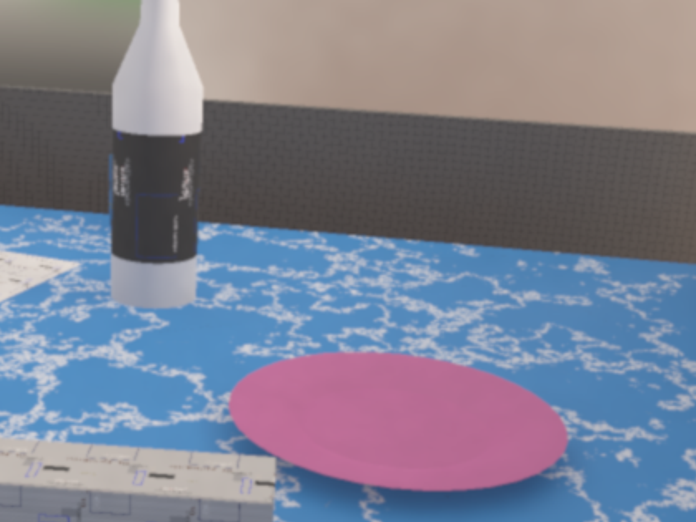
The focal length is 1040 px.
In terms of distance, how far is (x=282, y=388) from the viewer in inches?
27.92

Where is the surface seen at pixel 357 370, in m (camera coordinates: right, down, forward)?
(0.006, 0.079, 0.755)

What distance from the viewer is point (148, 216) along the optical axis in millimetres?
864

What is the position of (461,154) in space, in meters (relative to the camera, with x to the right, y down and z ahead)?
(0.138, -0.130, 1.303)

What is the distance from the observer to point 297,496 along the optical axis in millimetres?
585

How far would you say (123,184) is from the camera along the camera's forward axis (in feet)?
2.837

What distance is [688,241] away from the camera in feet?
4.305

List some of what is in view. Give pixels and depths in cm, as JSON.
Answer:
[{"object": "plate", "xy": [398, 421], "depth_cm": 68.8}, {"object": "bottle", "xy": [156, 149], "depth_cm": 85.0}]

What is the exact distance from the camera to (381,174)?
4.318ft

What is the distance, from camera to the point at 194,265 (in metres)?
0.908

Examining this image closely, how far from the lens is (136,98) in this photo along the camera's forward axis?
841 mm
